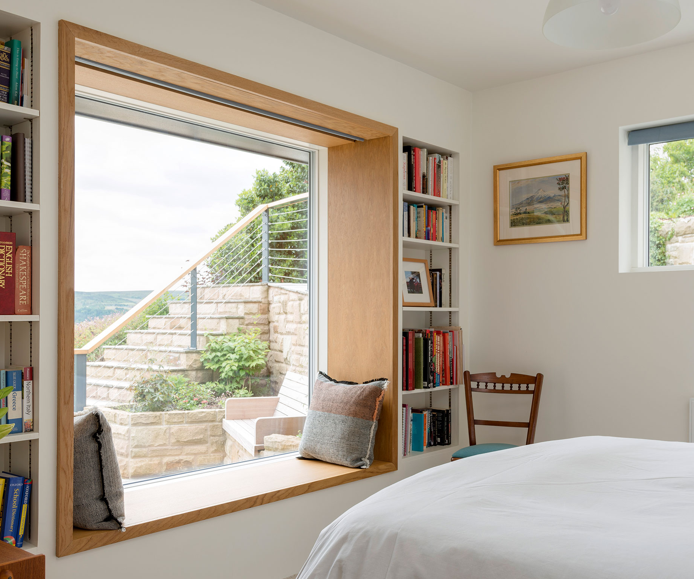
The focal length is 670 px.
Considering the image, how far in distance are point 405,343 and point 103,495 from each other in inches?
71.0

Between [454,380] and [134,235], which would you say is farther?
[454,380]

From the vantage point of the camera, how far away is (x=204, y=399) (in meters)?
3.29

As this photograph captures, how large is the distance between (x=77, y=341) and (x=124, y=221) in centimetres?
57

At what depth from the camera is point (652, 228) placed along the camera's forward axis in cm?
360

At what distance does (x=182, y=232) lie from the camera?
10.6 feet

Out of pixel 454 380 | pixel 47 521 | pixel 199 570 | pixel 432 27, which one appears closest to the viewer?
pixel 47 521

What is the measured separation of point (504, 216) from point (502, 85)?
2.60 feet

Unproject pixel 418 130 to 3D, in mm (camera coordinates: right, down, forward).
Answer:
(401, -891, 3760)

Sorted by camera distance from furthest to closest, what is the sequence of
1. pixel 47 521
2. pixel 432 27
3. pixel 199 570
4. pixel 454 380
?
pixel 454 380
pixel 432 27
pixel 199 570
pixel 47 521

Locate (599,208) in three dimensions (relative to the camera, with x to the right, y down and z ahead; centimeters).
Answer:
(138, -44, 361)

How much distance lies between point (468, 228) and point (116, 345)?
7.18 feet

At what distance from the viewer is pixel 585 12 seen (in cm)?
196

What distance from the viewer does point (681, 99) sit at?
11.0 feet

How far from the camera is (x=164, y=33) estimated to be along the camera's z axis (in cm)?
264

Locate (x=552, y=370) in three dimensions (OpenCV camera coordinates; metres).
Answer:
(1.18, 0.46, 3.75)

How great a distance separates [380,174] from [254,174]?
67cm

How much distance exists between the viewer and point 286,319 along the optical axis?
3.71 meters

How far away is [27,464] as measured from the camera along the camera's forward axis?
225 cm

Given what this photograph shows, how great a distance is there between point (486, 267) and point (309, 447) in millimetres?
1546

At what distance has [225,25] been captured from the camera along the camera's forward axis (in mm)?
2856

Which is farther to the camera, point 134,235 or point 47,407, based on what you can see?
point 134,235
